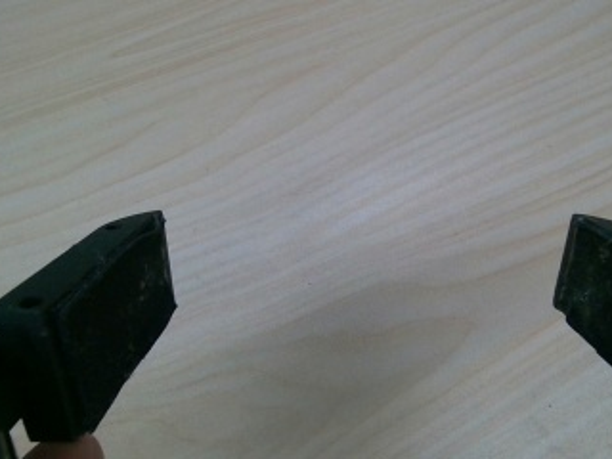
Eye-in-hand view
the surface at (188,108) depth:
20.2 centimeters
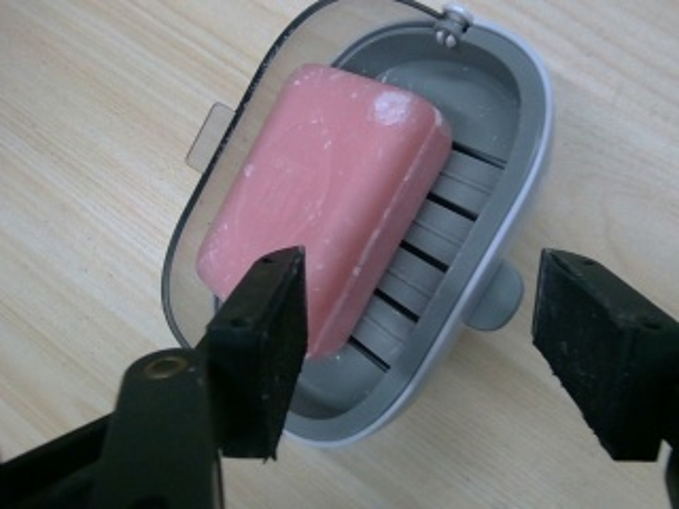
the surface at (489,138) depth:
14.2 centimeters
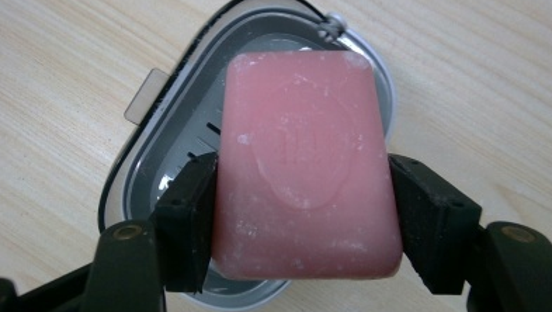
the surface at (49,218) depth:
18.1 centimeters
